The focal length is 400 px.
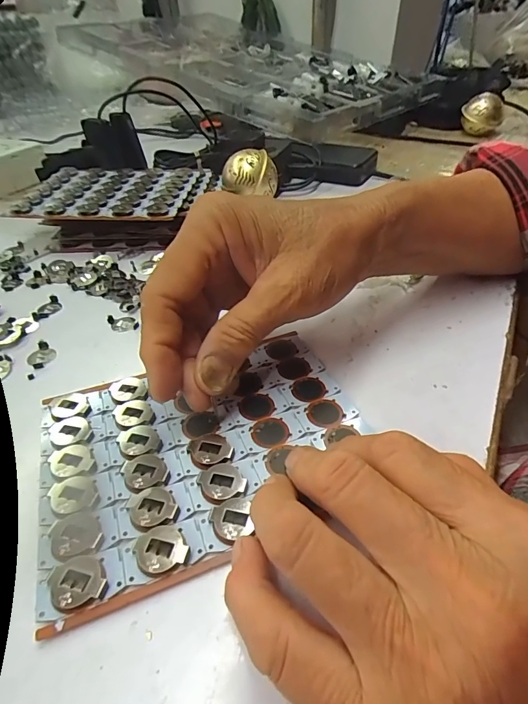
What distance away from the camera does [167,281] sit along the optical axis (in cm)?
17.5

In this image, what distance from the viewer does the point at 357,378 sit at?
0.738ft

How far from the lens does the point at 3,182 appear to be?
1.512 feet

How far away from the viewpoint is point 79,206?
34.1 cm

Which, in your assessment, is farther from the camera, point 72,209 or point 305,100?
point 305,100

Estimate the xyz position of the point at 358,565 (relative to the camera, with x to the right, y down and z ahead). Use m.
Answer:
(0.026, 0.058, 0.108)

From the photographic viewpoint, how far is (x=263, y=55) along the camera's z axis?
28.20 inches

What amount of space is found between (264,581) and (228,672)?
30 millimetres

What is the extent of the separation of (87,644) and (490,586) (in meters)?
0.13

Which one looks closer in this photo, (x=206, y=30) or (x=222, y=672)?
(x=222, y=672)

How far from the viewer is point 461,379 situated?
222 millimetres

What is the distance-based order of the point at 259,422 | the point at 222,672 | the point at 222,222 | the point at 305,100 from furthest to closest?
the point at 305,100 > the point at 259,422 > the point at 222,222 > the point at 222,672

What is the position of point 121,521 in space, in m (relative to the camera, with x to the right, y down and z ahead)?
(-0.058, 0.069, 0.163)

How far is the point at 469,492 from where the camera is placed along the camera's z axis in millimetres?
117

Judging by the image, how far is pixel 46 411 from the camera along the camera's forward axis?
207mm

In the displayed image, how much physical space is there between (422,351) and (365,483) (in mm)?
142

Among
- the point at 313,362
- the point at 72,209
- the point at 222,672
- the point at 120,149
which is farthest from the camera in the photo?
the point at 120,149

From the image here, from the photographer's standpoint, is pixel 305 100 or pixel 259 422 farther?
pixel 305 100

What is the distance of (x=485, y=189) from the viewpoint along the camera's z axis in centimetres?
24.4

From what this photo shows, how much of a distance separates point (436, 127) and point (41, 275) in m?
0.64

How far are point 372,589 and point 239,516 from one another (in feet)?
0.22

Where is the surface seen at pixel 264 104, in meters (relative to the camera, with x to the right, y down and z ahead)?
(0.001, -0.326, 0.526)
